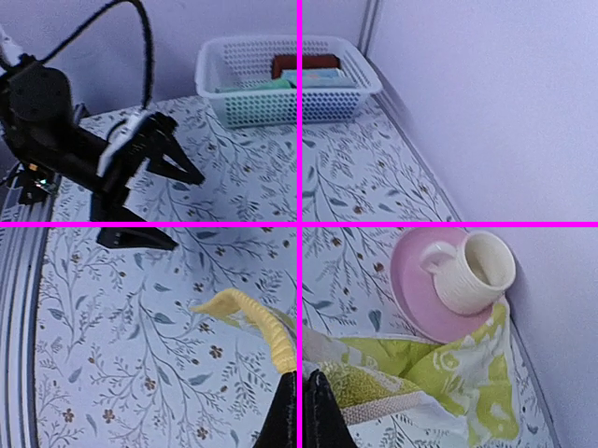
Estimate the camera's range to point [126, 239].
approximately 30.3 centimeters
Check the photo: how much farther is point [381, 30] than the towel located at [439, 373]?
approximately 32.3 centimeters
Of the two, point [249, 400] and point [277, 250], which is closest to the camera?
point [249, 400]
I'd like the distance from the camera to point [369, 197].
approximately 53.1 centimeters
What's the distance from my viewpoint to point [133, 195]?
approximately 48.9 centimeters
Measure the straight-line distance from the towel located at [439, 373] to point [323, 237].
approximately 25.5 centimeters
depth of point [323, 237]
approximately 47.6 centimeters
